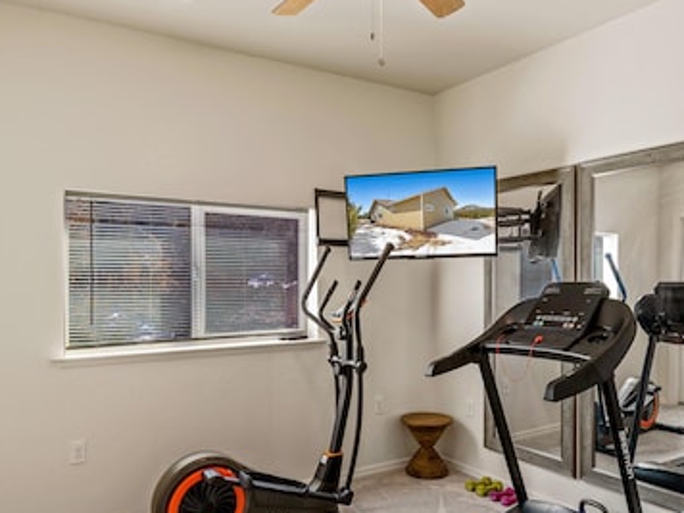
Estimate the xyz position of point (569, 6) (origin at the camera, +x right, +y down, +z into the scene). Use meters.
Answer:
(1.19, -1.30, 3.01)

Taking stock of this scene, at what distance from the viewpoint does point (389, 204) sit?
11.5 ft

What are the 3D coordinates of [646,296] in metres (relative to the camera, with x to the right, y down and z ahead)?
(1.61, 0.22, 2.99)

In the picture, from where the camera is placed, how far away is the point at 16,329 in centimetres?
288

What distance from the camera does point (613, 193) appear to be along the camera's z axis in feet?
10.4

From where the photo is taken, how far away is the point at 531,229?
3597 millimetres

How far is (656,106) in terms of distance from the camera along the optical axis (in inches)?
117

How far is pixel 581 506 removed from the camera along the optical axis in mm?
2588

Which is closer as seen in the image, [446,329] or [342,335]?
[342,335]

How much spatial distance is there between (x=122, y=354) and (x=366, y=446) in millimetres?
1810

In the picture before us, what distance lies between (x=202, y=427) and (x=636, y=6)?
10.9 ft

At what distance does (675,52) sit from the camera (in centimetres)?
289

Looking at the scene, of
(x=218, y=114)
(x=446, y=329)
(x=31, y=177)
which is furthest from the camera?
(x=446, y=329)

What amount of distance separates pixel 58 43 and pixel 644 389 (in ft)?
11.8

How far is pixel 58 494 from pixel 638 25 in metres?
3.94

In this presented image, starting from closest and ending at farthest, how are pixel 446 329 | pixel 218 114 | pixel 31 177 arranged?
1. pixel 31 177
2. pixel 218 114
3. pixel 446 329

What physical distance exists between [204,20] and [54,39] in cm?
79

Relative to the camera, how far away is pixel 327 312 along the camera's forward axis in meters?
3.90

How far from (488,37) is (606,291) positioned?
173 cm

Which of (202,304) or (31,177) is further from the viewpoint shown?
(202,304)

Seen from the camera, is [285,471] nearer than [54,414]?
No

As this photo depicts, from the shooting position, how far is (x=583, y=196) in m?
3.30

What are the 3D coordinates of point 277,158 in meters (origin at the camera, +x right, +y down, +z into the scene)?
(-0.42, -0.63, 3.71)
